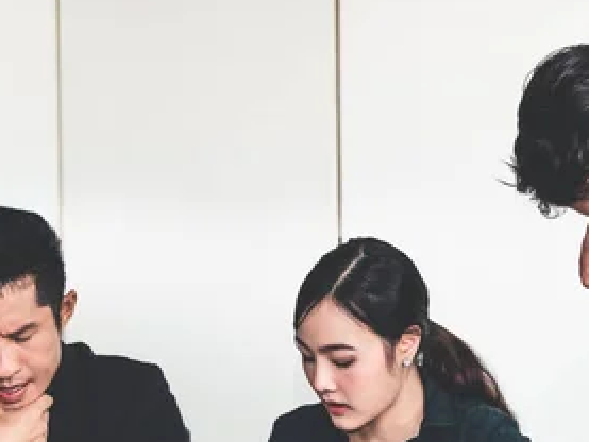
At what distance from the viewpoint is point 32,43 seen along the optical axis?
4240 millimetres

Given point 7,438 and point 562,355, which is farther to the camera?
point 562,355

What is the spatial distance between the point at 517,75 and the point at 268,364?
894 mm

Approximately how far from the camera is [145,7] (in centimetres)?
416

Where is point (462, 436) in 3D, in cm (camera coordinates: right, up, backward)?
(25, -32, -254)

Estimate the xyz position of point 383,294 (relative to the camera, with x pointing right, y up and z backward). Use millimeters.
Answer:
(135, -111, -2607)

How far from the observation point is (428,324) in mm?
2689

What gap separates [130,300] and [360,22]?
867mm

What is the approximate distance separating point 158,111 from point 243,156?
0.24 m

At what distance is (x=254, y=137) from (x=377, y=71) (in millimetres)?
333

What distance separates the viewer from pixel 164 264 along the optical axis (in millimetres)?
4148

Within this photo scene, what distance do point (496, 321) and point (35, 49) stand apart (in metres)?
1.31

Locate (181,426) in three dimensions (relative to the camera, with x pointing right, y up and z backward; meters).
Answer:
(-0.18, -0.34, -2.81)

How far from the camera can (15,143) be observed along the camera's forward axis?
13.9 ft

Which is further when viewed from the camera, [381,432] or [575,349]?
[575,349]

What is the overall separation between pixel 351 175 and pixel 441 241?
26cm

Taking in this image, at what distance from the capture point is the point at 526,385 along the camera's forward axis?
395 centimetres

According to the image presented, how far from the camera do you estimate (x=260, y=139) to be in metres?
4.10

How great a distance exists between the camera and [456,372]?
2.66m

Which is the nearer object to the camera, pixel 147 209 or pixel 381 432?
pixel 381 432

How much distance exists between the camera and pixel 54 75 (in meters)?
4.22
